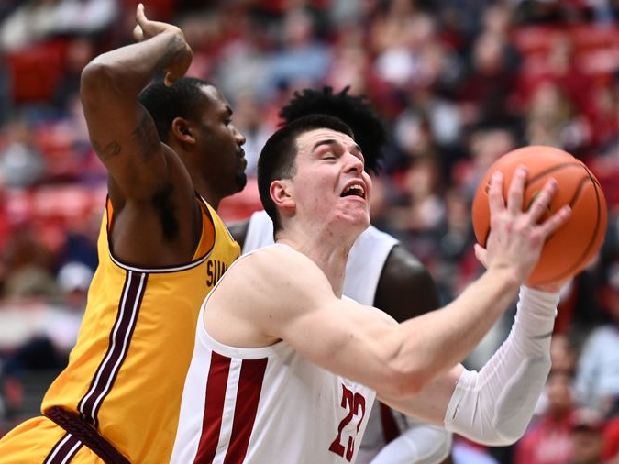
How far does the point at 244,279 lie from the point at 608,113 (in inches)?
378

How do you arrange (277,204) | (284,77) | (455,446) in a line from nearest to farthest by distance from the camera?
(277,204) < (455,446) < (284,77)

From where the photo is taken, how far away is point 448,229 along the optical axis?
37.5 feet

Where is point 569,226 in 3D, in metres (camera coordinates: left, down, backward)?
(-0.68, -0.01, -3.37)

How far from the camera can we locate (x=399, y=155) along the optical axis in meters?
13.7

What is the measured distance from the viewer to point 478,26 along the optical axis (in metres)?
15.3

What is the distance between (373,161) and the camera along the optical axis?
553 cm

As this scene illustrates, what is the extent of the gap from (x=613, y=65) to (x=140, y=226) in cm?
1066

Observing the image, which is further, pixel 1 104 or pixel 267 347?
pixel 1 104

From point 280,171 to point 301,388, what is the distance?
2.33 ft

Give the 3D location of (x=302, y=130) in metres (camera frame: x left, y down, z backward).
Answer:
(0.02, -0.32, -4.03)

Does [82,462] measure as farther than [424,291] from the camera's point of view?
No

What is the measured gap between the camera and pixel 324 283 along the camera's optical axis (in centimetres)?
358

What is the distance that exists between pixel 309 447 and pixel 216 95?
5.25 ft

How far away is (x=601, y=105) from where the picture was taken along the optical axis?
1290 cm

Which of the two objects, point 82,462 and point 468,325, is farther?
point 82,462

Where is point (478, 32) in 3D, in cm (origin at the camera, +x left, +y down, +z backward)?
(-197, -233, -1511)

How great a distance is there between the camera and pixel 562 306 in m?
10.2

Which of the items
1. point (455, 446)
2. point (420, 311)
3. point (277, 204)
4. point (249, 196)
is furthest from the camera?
point (249, 196)

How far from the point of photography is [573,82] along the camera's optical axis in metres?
13.5

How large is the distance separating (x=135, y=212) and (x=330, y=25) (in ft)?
43.9

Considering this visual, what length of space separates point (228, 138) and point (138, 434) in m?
1.15

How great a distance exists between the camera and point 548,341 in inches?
145
